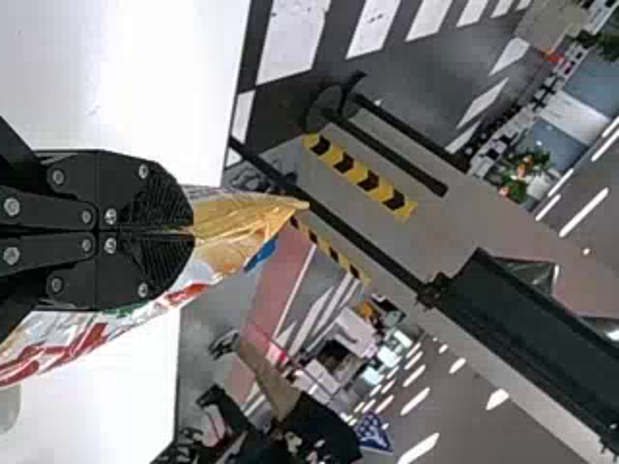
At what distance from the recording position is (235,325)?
3.933m

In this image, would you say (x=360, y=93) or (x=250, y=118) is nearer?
(x=250, y=118)

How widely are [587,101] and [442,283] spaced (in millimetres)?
13587

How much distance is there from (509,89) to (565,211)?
9.532 ft

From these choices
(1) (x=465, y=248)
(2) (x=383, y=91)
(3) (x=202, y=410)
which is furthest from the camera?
(3) (x=202, y=410)

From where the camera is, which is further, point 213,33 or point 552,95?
point 552,95

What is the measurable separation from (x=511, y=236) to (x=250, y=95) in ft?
5.732

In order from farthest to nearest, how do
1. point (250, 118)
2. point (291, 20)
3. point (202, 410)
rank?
1. point (202, 410)
2. point (250, 118)
3. point (291, 20)

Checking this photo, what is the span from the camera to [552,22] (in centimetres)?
527.7

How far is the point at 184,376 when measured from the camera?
3711mm

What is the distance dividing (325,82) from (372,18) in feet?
1.407

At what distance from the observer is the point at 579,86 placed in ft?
39.361

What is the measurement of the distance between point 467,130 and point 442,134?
194.9 cm

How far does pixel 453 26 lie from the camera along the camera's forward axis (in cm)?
339.5

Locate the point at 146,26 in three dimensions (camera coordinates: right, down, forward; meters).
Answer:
(-0.153, -0.193, 0.395)

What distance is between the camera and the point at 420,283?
1579 millimetres

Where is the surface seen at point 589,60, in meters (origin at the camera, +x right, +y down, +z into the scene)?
(7.988, -4.903, 11.562)

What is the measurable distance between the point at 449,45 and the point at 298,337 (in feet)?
17.051

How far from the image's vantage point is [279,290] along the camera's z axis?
174.67 inches

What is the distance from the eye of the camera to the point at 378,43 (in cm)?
254.7

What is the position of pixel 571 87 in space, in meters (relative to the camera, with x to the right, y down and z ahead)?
(7.826, -4.312, 12.118)

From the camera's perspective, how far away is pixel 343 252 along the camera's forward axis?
110.55 inches

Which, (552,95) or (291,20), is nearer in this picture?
(291,20)
